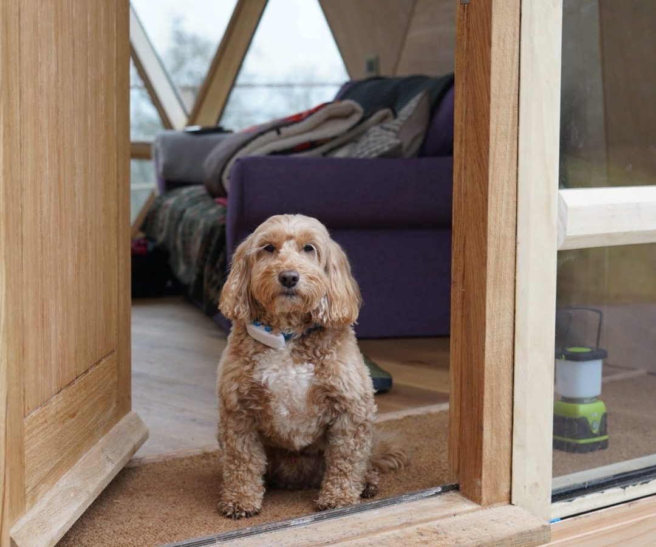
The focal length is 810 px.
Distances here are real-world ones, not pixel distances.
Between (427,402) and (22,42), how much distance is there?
1667 millimetres

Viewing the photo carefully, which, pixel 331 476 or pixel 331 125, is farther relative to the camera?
pixel 331 125

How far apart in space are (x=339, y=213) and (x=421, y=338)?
0.68 m

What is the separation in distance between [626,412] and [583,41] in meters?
0.77

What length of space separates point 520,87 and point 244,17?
4882 millimetres

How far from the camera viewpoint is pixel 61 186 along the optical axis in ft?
4.62

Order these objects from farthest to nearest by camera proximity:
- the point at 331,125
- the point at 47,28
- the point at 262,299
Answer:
the point at 331,125 → the point at 262,299 → the point at 47,28

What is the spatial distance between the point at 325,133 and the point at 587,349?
202 centimetres

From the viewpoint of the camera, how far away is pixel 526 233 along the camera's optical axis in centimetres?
144

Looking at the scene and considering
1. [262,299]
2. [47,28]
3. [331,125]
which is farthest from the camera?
[331,125]

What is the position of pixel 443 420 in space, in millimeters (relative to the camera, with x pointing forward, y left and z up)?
(2281, -326, -413)

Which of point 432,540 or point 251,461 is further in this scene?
point 251,461

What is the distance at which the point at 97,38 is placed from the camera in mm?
1599

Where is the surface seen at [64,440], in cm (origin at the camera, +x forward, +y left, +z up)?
(145, 47, -30)

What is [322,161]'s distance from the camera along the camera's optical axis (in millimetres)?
3166

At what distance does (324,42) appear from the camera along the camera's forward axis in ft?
19.2

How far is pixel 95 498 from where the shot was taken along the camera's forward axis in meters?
1.57

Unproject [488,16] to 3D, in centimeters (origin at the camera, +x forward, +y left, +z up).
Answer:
(139, -27, 44)

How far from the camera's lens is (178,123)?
6.69 metres

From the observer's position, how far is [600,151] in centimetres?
160

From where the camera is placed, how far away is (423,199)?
3.29m

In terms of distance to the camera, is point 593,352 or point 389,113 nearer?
point 593,352

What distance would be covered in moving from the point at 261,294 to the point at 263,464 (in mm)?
352
